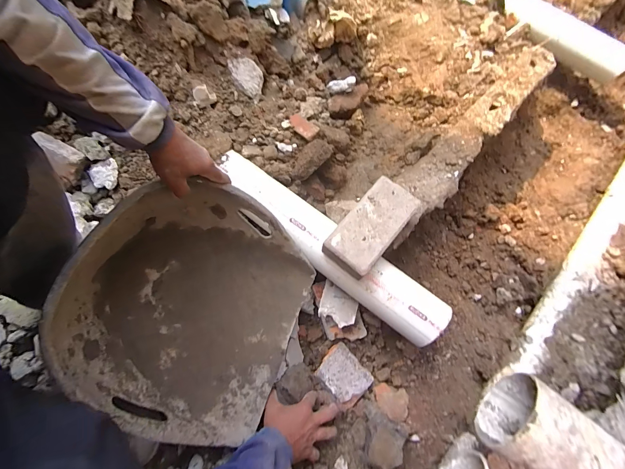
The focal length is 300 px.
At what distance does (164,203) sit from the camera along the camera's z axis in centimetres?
50.6

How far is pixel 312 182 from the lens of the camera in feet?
2.531

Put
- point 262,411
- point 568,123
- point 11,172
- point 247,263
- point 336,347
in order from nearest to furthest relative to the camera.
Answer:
point 11,172
point 262,411
point 247,263
point 336,347
point 568,123

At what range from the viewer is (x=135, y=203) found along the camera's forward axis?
43.4cm

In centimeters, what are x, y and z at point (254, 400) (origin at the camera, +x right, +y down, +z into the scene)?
(-10.8, 30.6, 55.0)

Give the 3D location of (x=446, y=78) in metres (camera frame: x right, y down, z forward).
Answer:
(0.403, -0.470, 0.899)

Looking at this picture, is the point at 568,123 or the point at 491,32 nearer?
the point at 491,32

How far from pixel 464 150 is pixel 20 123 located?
83.4cm

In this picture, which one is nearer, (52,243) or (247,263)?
(52,243)

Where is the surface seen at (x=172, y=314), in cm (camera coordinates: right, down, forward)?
(-25.3, 14.5, 54.0)

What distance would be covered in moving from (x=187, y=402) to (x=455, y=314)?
2.138 ft

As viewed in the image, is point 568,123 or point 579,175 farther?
point 568,123

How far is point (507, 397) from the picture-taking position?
455 millimetres

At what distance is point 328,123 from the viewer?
85.6 centimetres

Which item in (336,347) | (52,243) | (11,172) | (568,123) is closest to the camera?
(11,172)

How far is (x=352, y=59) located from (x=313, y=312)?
0.772 metres

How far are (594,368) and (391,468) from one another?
18.19 inches

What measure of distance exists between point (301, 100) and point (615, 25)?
1.586 metres

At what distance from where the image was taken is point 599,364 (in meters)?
0.617

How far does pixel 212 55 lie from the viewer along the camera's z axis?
73.0 cm

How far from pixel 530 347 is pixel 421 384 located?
0.264 metres

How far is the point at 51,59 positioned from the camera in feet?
0.902

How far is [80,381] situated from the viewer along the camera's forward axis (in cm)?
38.3
